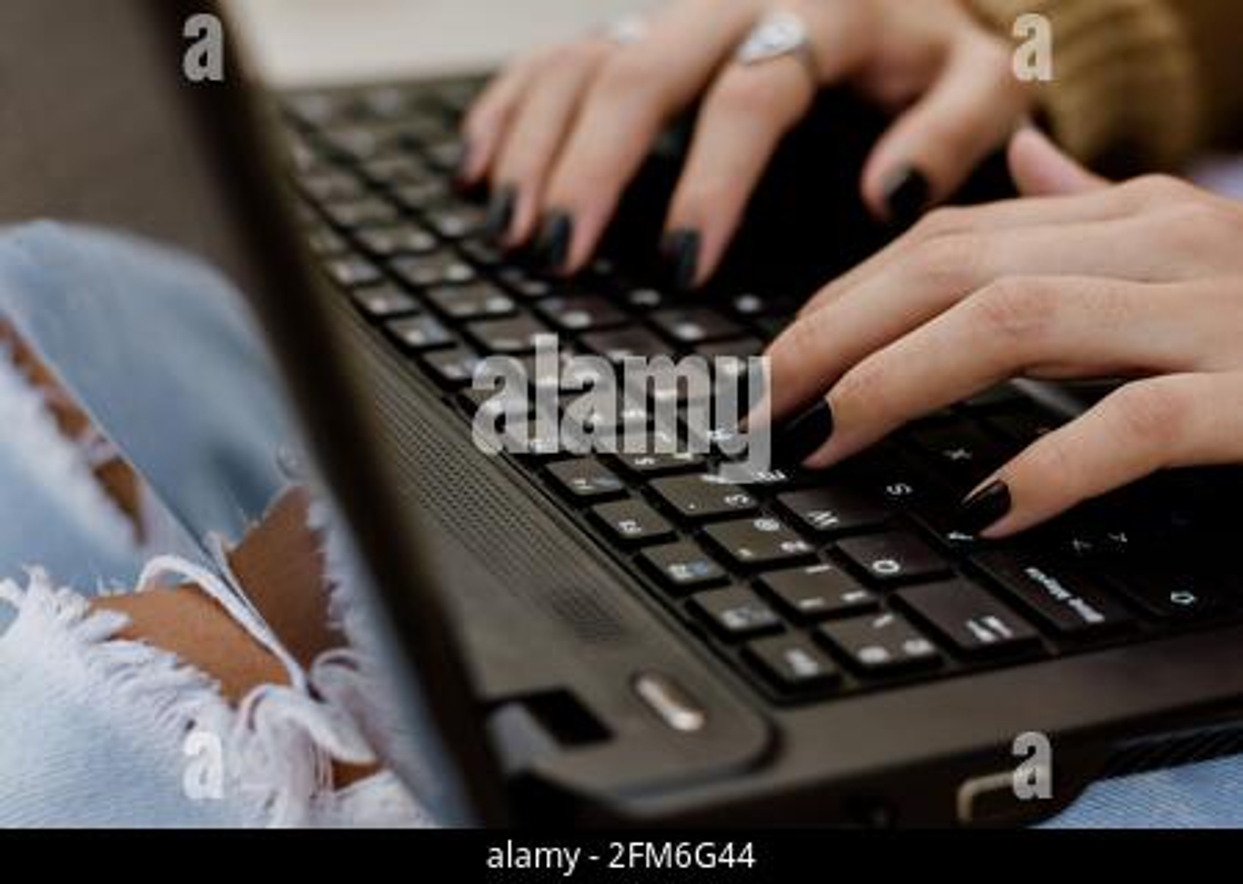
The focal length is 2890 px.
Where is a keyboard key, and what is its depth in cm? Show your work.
Pixel: (1053, 592)
Edges: (976, 556), (1125, 625)
Span in the image = sqrt((1125 - 976)**2 + (625 - 556)**2) = 164 px
True span ~ 2.9 cm
Depth = focal length * true span / span in the image = 2890 * 2.9 / 164 = 51.1 cm
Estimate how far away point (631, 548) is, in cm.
51.8
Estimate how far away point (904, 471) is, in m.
0.553
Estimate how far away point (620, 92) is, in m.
0.705
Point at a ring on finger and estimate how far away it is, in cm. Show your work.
Pixel: (780, 42)
Edges: (744, 40), (813, 45)
Span in the image = sqrt((813 - 744)**2 + (45 - 40)**2) = 69 px
True span ~ 1.7 cm
Depth = focal length * true span / span in the image = 2890 * 1.7 / 69 = 71.2 cm
